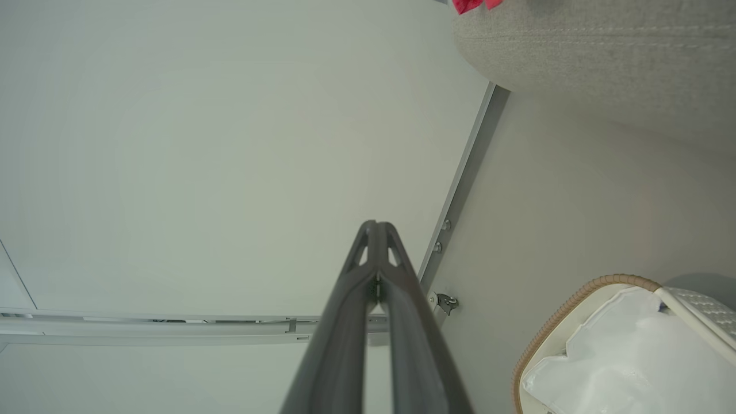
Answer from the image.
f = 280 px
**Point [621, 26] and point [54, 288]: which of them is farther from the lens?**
point [54, 288]

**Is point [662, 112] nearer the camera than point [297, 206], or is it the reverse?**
point [662, 112]

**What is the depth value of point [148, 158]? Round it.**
26 inches

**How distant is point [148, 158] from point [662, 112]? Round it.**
34 inches

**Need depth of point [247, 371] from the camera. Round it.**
33 inches

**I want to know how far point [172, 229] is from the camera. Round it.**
30 inches

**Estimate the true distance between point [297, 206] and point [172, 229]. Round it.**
13 inches

